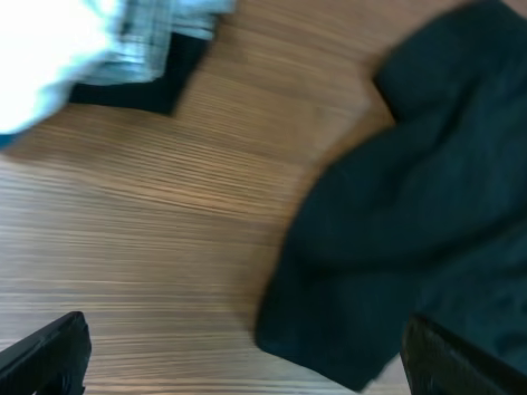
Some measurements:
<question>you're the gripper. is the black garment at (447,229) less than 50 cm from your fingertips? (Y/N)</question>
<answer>Y</answer>
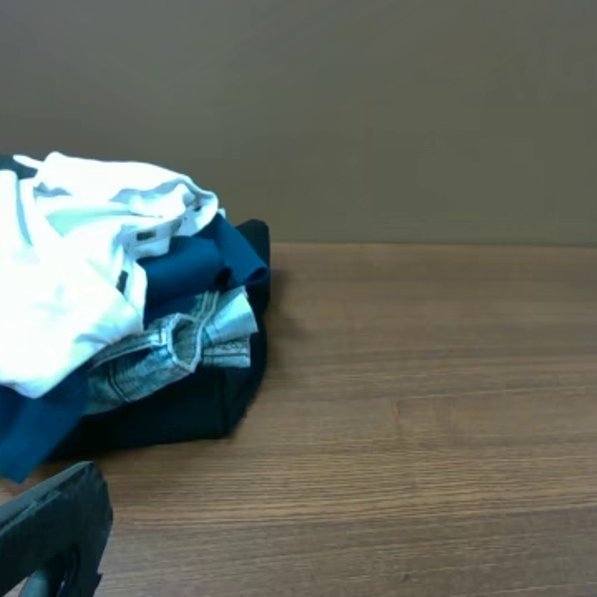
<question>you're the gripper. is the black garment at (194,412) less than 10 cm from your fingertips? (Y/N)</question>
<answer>N</answer>
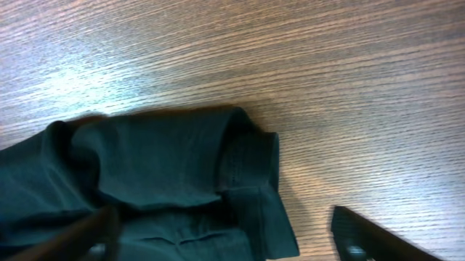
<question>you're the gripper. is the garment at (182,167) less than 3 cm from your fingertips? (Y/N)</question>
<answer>N</answer>
